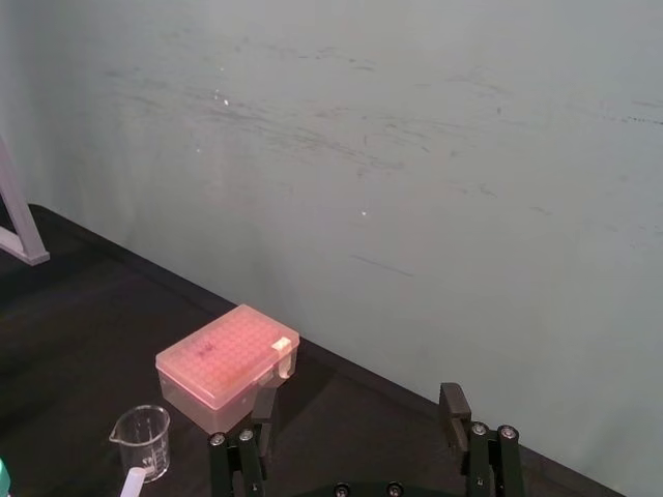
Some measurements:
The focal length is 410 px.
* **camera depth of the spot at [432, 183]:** 24.9 inches
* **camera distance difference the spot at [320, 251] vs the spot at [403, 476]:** 17.6 inches
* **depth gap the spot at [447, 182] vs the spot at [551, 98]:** 4.3 inches
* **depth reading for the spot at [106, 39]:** 35.0 inches
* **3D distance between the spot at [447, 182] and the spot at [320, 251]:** 11.3 inches
